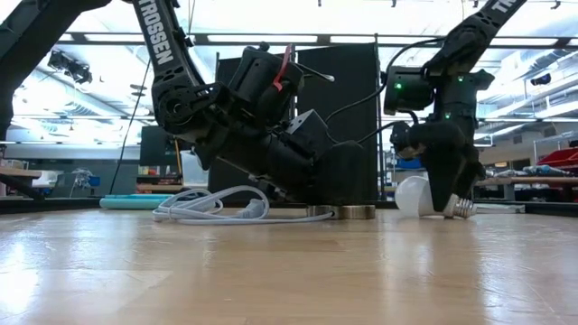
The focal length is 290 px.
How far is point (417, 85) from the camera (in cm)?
44.0
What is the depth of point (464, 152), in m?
0.430
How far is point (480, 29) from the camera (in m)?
0.420
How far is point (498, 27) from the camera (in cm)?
41.9
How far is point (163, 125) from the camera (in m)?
0.322
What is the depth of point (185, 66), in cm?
34.1
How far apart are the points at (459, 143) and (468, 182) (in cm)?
11.3
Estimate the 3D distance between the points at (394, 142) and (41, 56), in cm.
50.8
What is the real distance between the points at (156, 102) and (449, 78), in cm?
40.1
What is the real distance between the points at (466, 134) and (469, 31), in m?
0.148
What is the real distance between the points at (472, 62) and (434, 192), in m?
0.202
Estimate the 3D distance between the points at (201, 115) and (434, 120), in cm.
33.1
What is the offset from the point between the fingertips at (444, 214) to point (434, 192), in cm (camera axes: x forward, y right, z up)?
-1.6, -2.1, 3.2
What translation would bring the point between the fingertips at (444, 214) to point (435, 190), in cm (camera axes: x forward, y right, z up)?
-1.6, -2.1, 3.5
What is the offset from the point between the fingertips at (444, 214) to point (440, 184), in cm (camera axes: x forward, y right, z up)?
-2.0, -1.7, 4.3
